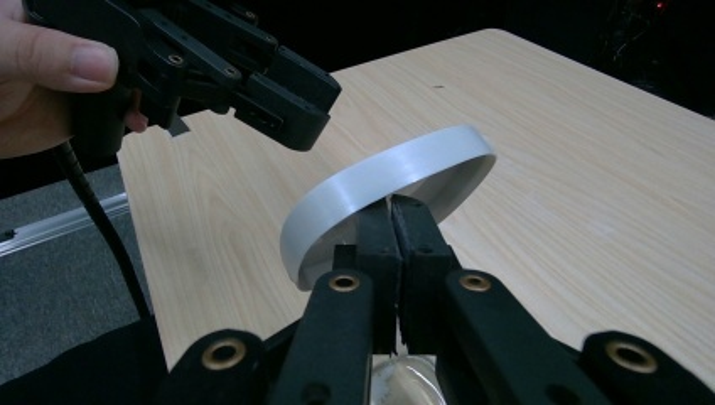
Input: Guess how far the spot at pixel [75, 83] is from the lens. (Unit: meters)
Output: approximately 0.145 meters
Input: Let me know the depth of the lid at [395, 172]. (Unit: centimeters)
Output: approximately 10.0 centimeters
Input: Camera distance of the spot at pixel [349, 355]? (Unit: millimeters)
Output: approximately 54 millimeters
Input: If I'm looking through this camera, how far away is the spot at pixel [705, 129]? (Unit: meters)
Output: approximately 0.405 meters
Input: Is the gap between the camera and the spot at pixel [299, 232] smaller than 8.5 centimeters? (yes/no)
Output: no
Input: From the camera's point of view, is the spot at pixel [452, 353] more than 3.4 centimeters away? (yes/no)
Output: yes
